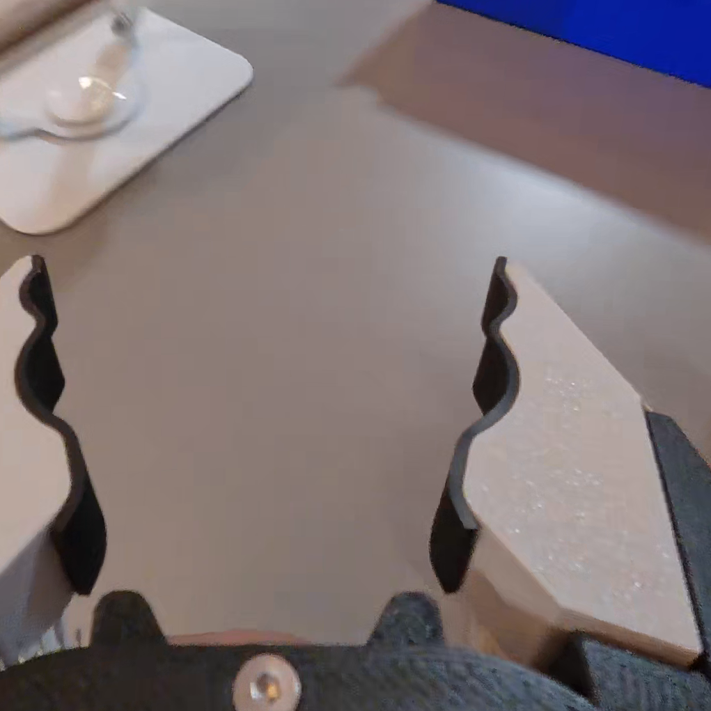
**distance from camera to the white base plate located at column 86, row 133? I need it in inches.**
Looks like 14.6in.

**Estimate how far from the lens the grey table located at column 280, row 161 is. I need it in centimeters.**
Approximately 37.9cm.

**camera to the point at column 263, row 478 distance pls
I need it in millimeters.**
The point at column 263, row 478 sits about 280mm away.

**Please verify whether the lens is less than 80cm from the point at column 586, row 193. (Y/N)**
Y.

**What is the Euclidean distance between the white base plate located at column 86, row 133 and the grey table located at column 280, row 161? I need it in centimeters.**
Around 14.6cm, point to point.

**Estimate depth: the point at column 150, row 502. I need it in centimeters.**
I'd say 27.1cm.

